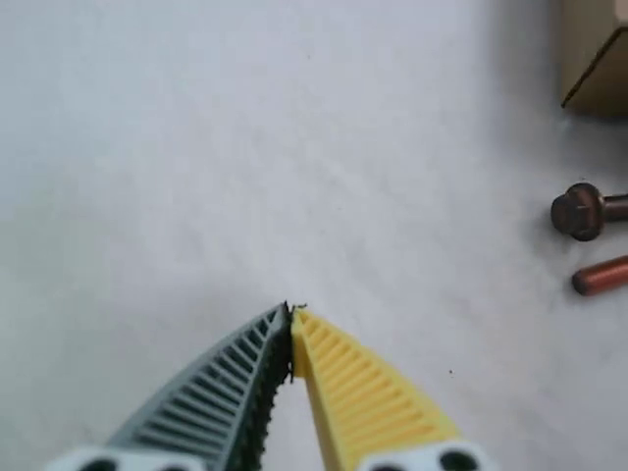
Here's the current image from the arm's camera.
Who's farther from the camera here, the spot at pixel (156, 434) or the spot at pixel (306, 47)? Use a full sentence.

Depth comparison of the spot at pixel (156, 434) and the spot at pixel (306, 47): the farther is the spot at pixel (306, 47).

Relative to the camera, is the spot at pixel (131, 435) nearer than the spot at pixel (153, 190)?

Yes.

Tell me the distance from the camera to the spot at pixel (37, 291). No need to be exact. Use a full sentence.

From the viewpoint of this photo, the spot at pixel (37, 291) is 16 cm away.

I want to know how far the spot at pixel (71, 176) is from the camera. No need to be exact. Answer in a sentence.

The distance from the camera to the spot at pixel (71, 176) comes out to 18 cm.

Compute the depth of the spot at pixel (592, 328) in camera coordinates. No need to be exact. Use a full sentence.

The z-distance from the camera to the spot at pixel (592, 328) is 17 cm.

